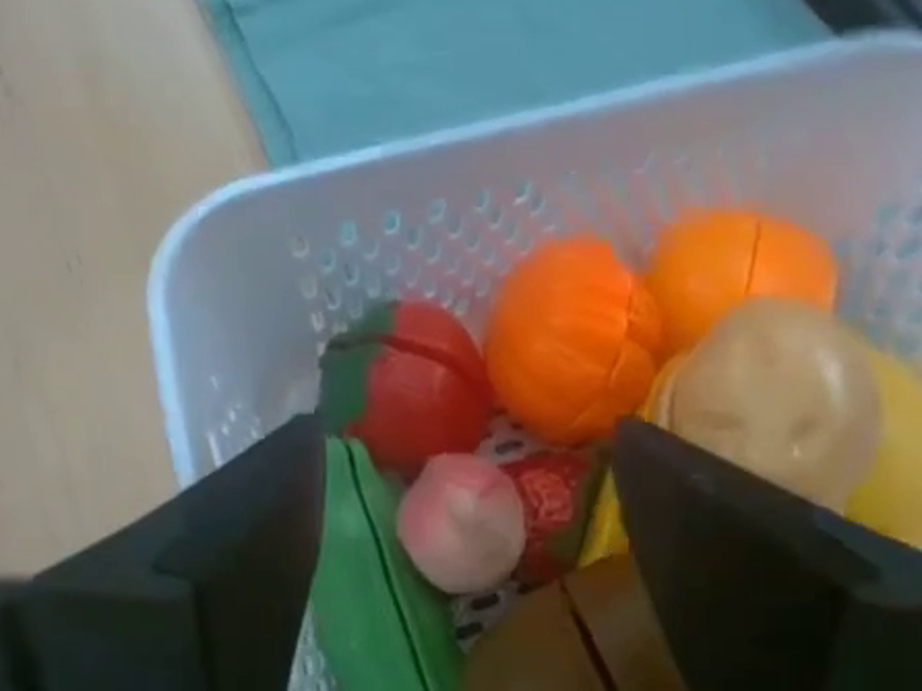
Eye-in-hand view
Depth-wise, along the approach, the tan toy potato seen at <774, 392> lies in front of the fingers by 2.9 centimeters.
